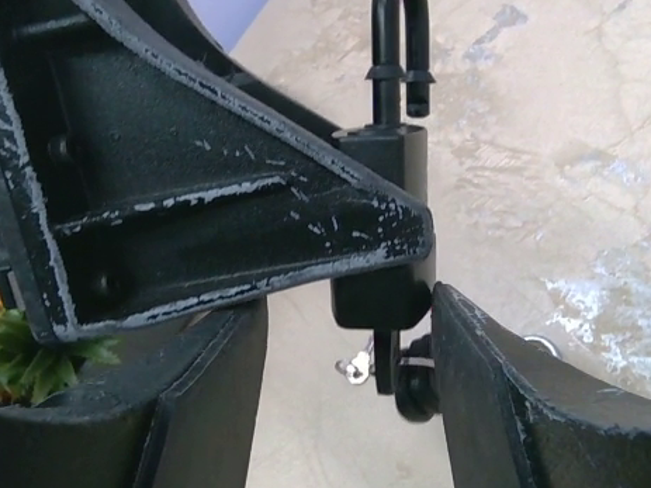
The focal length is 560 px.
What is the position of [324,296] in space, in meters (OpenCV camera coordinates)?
(-0.001, 0.036, 0.384)

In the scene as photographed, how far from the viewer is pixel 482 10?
1.406 feet

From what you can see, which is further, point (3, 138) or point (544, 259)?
point (544, 259)

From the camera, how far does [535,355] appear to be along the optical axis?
0.094m

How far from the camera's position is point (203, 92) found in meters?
0.112

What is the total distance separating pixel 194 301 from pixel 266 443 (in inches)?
10.24

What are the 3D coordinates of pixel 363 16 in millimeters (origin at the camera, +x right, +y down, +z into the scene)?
(37, -219, 525)

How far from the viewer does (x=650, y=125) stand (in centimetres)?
30.0

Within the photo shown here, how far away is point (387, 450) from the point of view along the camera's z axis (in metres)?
0.303

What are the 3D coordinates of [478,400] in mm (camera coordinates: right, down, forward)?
(25, 26, 91)

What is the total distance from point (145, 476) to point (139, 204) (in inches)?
2.47

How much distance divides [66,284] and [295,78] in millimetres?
462

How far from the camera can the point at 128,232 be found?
4.82 inches

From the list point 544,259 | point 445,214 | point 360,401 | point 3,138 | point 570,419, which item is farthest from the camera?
point 445,214

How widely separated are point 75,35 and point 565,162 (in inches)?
11.27

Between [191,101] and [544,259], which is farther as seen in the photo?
[544,259]

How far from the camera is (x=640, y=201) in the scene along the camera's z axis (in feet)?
0.931

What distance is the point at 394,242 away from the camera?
124 mm

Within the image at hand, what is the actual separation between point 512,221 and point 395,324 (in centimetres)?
21.3

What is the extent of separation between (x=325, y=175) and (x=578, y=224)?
227 millimetres

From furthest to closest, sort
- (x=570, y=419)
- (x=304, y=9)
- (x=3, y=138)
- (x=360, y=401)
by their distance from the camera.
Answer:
(x=304, y=9) → (x=360, y=401) → (x=3, y=138) → (x=570, y=419)

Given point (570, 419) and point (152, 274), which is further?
point (152, 274)

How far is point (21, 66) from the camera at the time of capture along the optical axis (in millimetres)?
107
